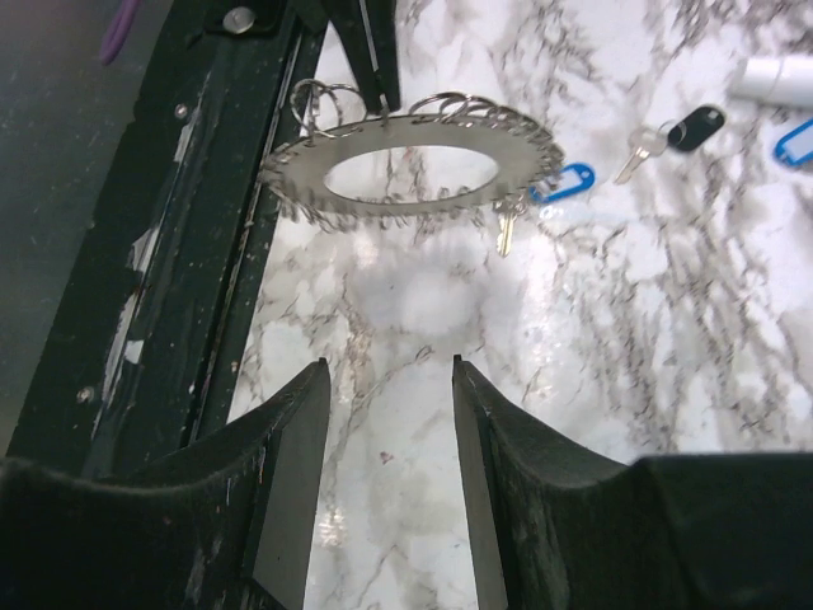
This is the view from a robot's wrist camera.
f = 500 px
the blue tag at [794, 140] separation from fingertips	0.34 metres
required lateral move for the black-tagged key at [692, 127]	right
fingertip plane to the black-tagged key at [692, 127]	0.24 metres
